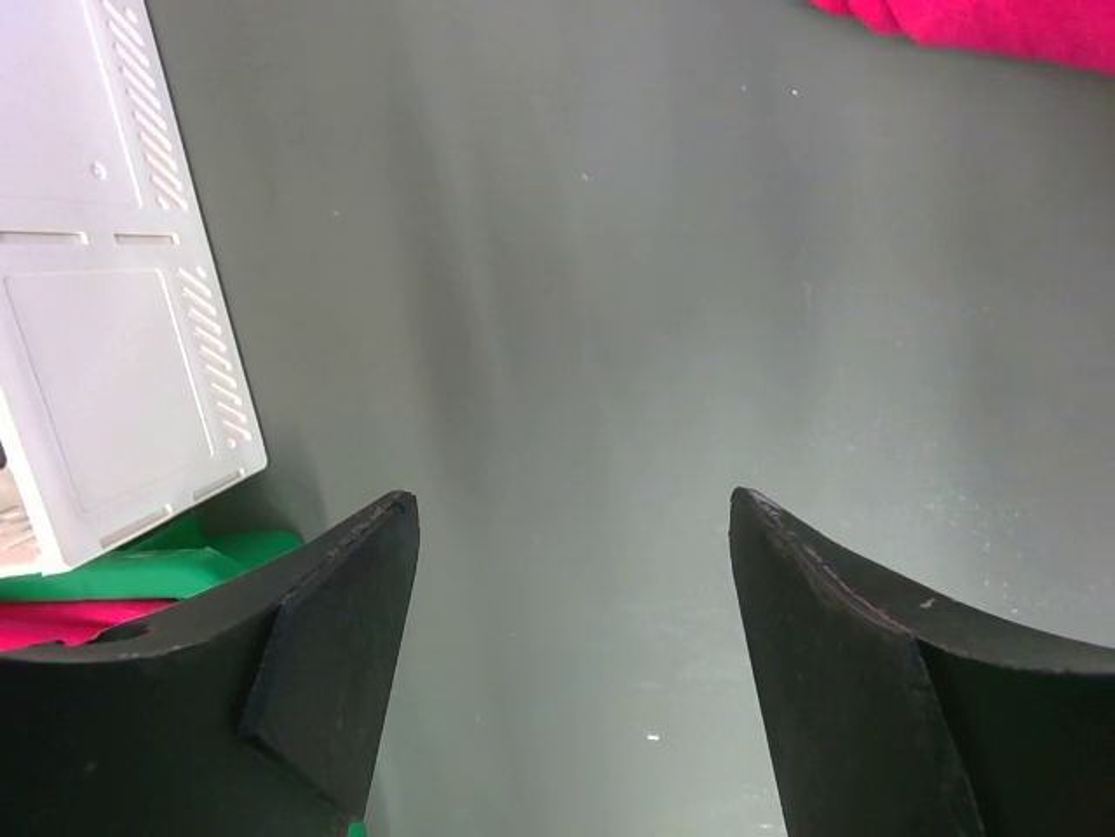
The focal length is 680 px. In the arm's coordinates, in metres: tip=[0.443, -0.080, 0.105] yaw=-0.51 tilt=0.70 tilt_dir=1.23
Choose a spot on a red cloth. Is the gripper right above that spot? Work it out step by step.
Red cloth: at (1070, 34)
Spot straight below the gripper: (608, 433)
Gap right in the picture: about 0.122 m
Gap up in the picture: about 0.110 m
Picture right, in the arm's axes = (cos(yaw), sin(yaw)) = (cos(-0.51), sin(-0.51)) = (0.873, -0.488)
Picture up, in the arm's axes = (-sin(yaw), cos(yaw)) = (0.488, 0.873)
Move = gap right * picture right + gap up * picture up = 0.122 * (0.873, -0.488) + 0.110 * (0.488, 0.873) = (0.160, 0.036) m
New position = tip + move = (0.443, -0.080) + (0.160, 0.036) = (0.603, -0.044) m
Distance to move = sqrt(0.160^2 + 0.036^2) = 0.164 m
Lined up (within 0.02 m)? 0.164 >= 0.02, so no
